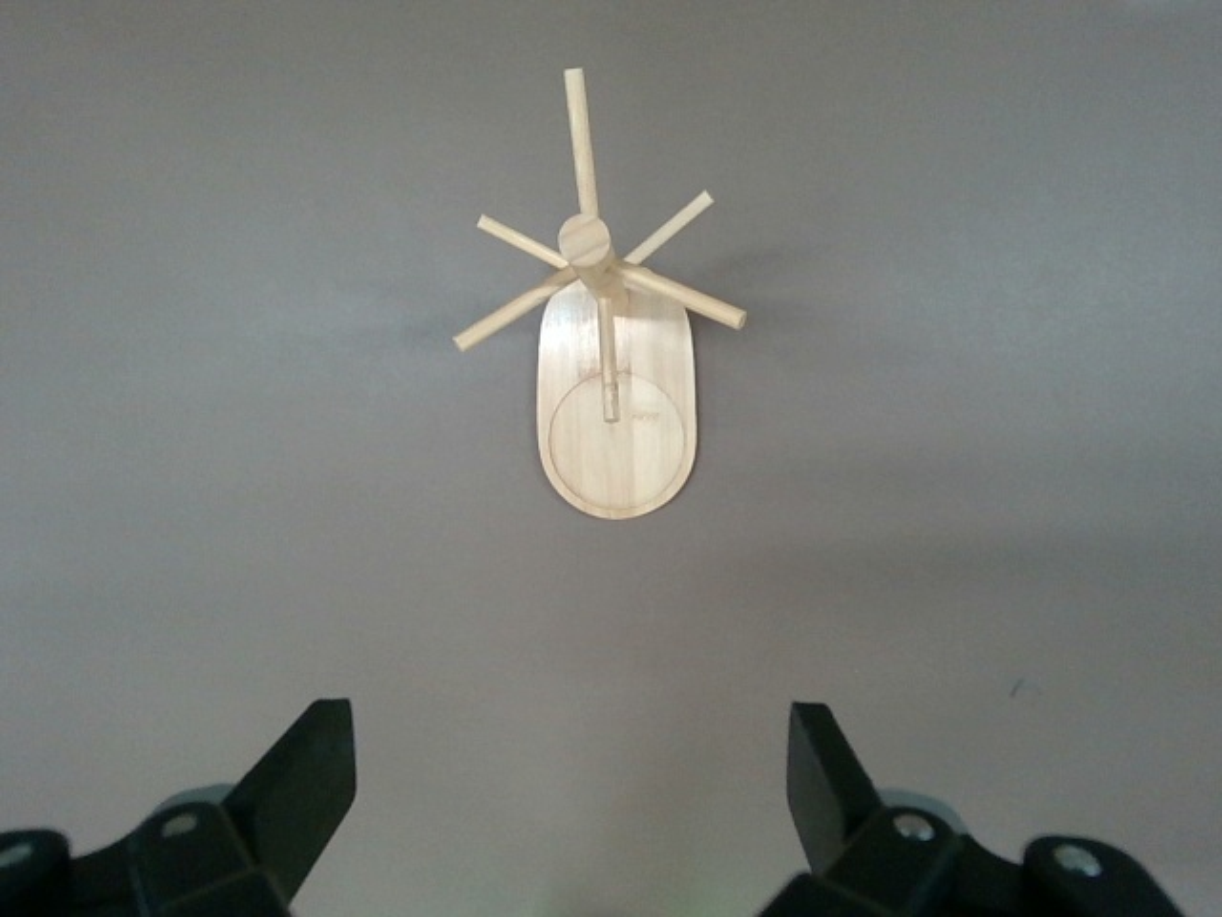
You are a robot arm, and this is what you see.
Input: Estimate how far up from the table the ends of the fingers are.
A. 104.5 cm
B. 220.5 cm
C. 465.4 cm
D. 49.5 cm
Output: D
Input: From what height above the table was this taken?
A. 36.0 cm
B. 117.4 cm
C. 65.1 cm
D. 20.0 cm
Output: C
